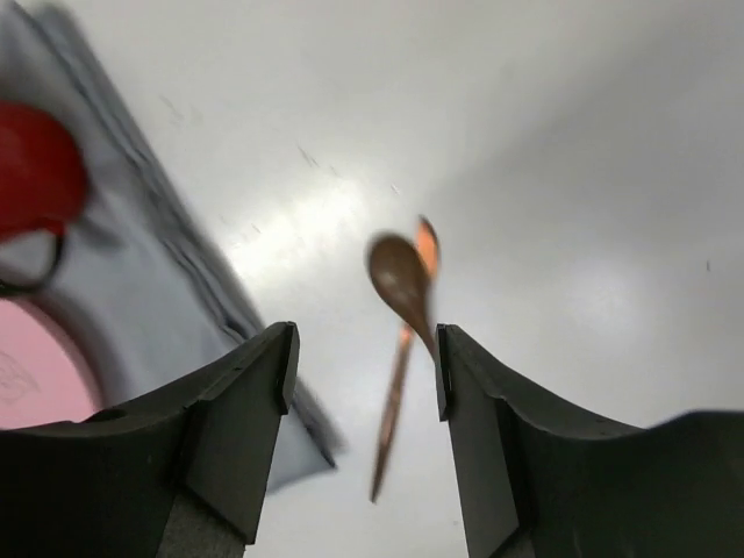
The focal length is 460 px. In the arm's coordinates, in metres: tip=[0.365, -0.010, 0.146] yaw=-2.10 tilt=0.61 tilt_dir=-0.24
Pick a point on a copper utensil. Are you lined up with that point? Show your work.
Copper utensil: at (393, 273)
Going straight down, the gripper lands at: (416, 246)
Gap right in the image ≈ -0.012 m
Gap up in the image ≈ -0.016 m
Image right, in the arm's axes = (cos(yaw), sin(yaw)) = (cos(-2.10), sin(-2.10)) = (-0.505, -0.863)
Image up, in the arm's axes = (-sin(yaw), cos(yaw)) = (0.863, -0.505)
Move = gap right · image right + gap up · image up = -0.012 · (-0.505, -0.863) + (-0.016) · (0.863, -0.505) = (-0.008, 0.018) m
New position = tip + move = (0.365, -0.010) + (-0.008, 0.018) = (0.357, 0.008) m
Distance to move = √((-0.008)² + 0.018²) = 0.01970 m
Lined up (within 0.02 m)? 0.01970 < 0.02, so yes
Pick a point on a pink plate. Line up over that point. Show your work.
Pink plate: at (48, 386)
Going straight down, the gripper lands at: (416, 246)
Gap right in the image ≈ -0.285 m
Gap up in the image ≈ -0.124 m
Image right, in the arm's axes = (cos(yaw), sin(yaw)) = (cos(-2.10), sin(-2.10)) = (-0.505, -0.863)
Image up, in the arm's axes = (-sin(yaw), cos(yaw)) = (0.863, -0.505)
Move = gap right · image right + gap up · image up = -0.285 · (-0.505, -0.863) + (-0.124) · (0.863, -0.505) = (0.037, 0.309) m
New position = tip + move = (0.365, -0.010) + (0.037, 0.309) = (0.402, 0.299) m
Distance to move = √(0.037² + 0.309²) = 0.311 m
Lined up before the move (within 0.02 m)? 0.311 ≥ 0.02, so no
